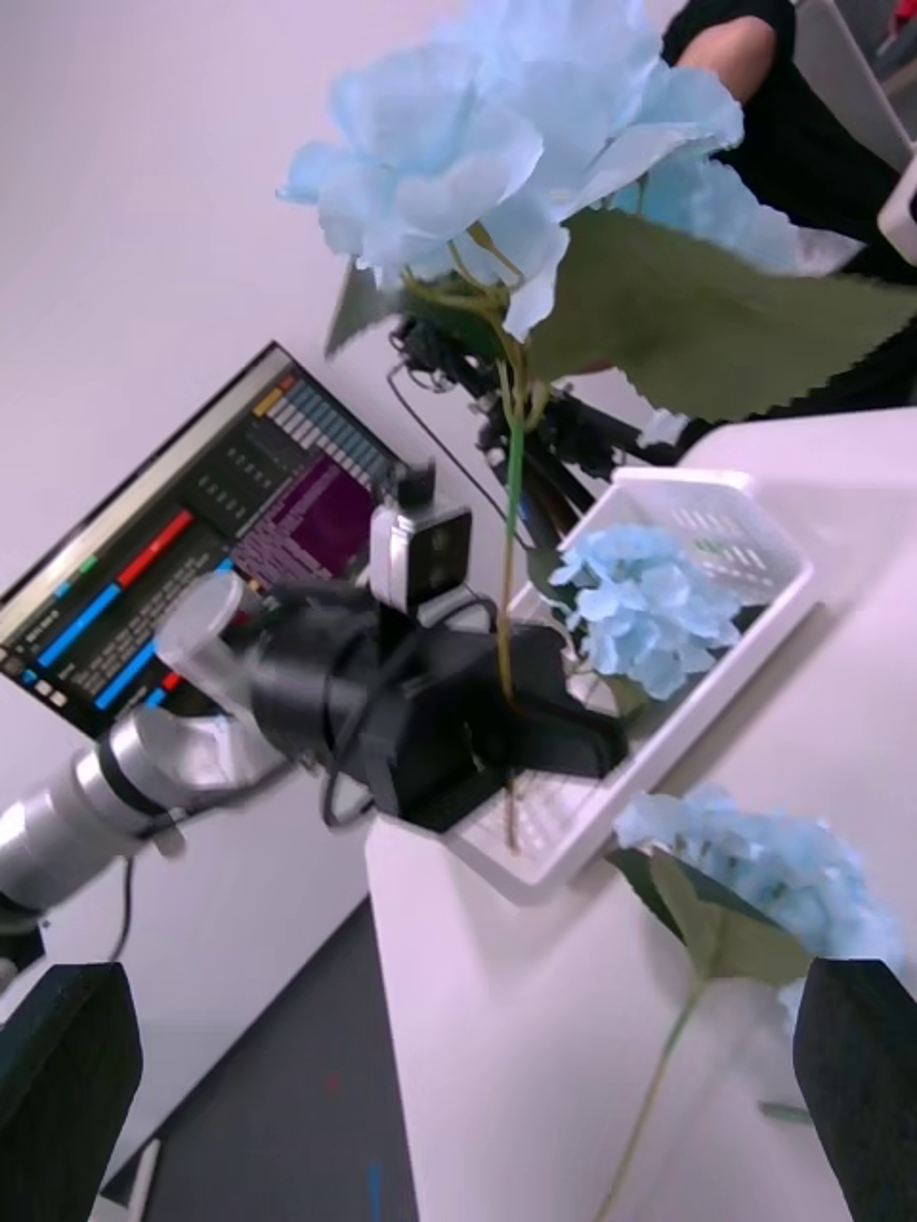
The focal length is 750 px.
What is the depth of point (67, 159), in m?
1.950
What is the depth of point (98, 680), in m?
1.741
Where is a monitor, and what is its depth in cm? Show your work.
Location: (190, 554)
Endpoints: (47, 706), (354, 418)
Span in the image = sqrt((354 - 47)^2 + (706 - 418)^2) = 421 px
True span: about 111.3 cm
Depth = focal length * true span / span in the image = 750 * 111.3 / 421 = 198.3 cm
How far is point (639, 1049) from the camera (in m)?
0.449
